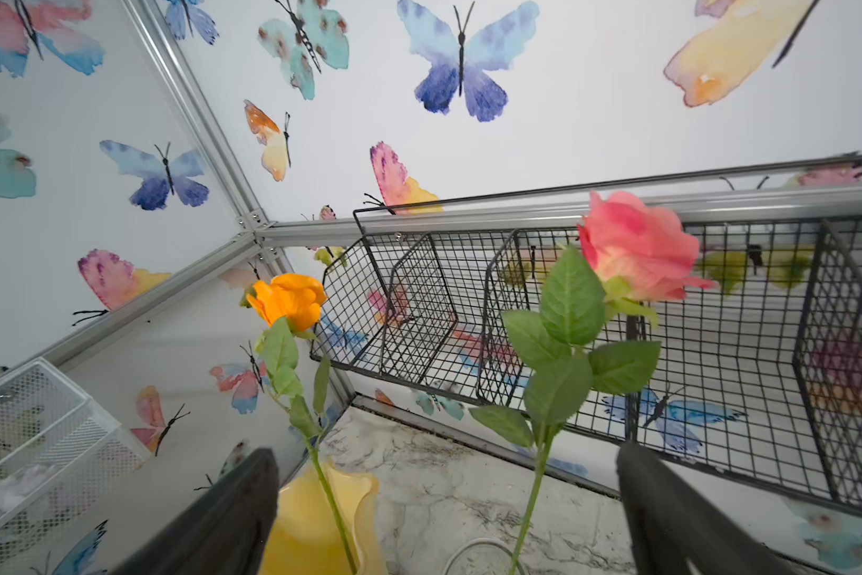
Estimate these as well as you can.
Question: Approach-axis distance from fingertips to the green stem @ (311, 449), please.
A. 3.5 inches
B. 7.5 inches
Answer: B

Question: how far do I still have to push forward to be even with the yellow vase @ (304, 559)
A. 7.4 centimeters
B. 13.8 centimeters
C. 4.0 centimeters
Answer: B

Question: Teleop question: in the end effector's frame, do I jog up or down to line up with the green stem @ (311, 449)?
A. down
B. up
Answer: A

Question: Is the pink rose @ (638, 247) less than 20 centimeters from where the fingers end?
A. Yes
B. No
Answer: A

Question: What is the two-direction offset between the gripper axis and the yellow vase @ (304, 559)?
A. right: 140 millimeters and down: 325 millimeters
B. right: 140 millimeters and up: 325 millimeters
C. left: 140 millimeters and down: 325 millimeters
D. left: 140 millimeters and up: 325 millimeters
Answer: C

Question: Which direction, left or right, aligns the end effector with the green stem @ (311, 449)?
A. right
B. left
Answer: B

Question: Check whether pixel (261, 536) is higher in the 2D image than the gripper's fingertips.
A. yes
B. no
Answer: B

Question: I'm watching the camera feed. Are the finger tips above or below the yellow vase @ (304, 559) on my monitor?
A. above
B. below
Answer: A

